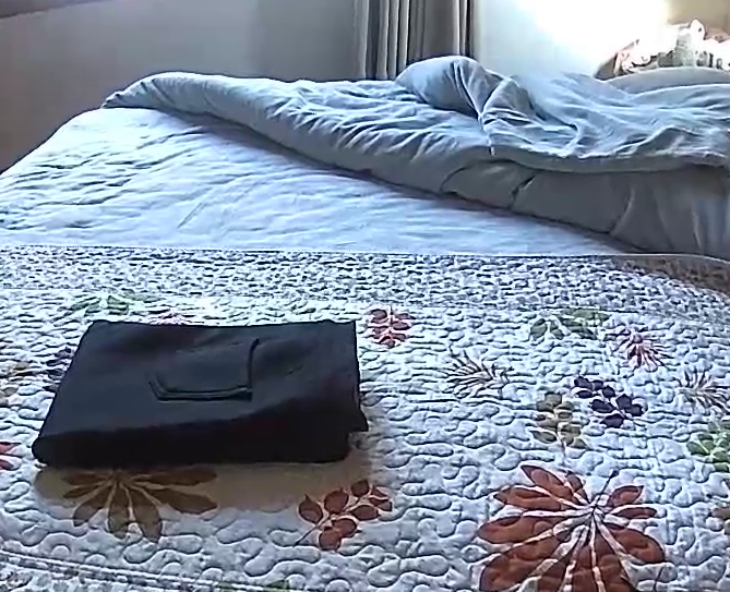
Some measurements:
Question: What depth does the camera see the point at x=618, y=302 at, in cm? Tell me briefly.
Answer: From where the picture was taken, the point at x=618, y=302 is about 90.8cm away.

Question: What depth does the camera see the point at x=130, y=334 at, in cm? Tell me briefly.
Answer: From where the picture was taken, the point at x=130, y=334 is about 73.3cm away.

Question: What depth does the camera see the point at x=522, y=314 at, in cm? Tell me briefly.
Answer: From where the picture was taken, the point at x=522, y=314 is about 88.1cm away.

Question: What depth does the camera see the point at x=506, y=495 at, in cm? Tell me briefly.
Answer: From where the picture was taken, the point at x=506, y=495 is about 57.7cm away.

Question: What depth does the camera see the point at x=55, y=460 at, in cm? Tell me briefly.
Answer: From where the picture was taken, the point at x=55, y=460 is about 58.1cm away.

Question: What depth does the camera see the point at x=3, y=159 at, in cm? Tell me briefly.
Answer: From where the picture was taken, the point at x=3, y=159 is about 243.9cm away.

